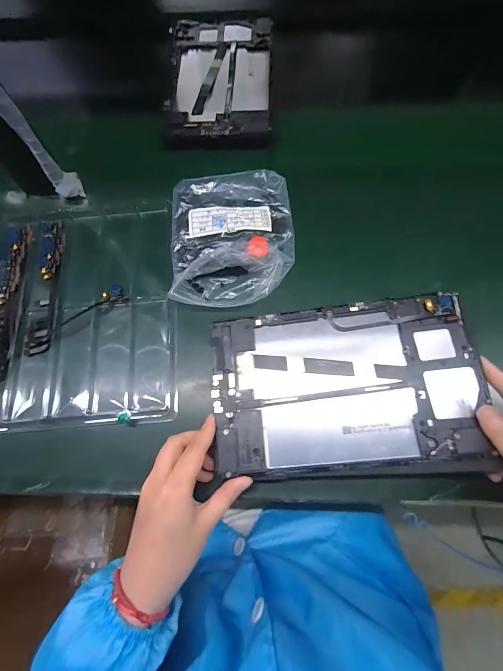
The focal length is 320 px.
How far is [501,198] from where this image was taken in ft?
1.710

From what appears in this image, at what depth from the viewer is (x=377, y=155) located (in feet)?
2.116

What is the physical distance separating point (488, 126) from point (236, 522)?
0.740 metres

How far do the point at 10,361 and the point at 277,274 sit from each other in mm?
306

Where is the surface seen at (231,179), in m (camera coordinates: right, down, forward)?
(-0.025, -0.193, 0.394)

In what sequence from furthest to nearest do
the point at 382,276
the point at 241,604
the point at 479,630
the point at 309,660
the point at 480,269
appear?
the point at 479,630 > the point at 382,276 > the point at 480,269 > the point at 241,604 > the point at 309,660

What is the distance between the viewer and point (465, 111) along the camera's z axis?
0.563 metres

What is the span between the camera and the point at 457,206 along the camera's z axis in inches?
22.53

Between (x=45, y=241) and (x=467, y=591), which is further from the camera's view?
(x=467, y=591)

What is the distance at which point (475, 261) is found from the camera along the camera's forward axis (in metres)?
0.540

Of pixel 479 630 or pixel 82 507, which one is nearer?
pixel 82 507

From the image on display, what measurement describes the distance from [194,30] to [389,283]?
54.1 cm

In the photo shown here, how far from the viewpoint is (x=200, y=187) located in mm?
392

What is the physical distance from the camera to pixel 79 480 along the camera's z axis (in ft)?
1.039

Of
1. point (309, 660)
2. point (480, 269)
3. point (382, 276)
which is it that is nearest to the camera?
point (309, 660)

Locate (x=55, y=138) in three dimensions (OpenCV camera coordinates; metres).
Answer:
(-0.289, -0.290, 0.471)

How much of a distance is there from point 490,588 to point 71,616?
40.42 inches

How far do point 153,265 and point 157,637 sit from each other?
1.163ft

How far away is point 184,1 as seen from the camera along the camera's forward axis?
0.775 meters

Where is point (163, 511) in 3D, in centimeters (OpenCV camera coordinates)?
(-6.6, 13.2, 24.0)

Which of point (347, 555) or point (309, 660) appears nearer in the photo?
point (309, 660)

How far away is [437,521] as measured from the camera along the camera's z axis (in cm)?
89.6

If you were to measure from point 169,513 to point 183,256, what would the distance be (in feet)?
0.879
